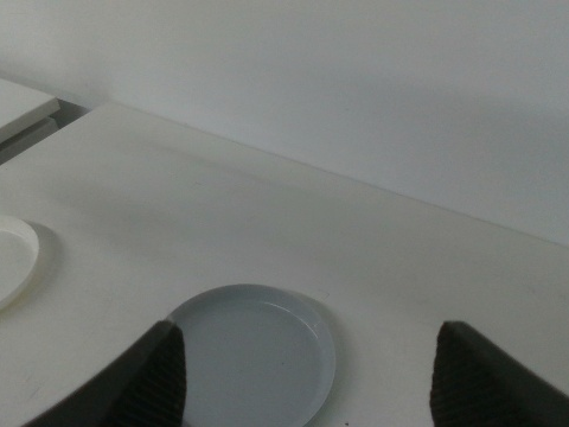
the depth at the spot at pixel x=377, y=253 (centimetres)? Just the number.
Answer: 64.5
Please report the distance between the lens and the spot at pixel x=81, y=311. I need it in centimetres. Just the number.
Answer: 58.1
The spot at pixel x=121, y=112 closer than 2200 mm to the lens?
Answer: Yes.
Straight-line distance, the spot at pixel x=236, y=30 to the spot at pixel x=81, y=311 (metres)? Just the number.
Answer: 0.404
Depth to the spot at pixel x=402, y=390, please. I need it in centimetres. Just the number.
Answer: 50.2
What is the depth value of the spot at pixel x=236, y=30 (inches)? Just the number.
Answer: 27.9
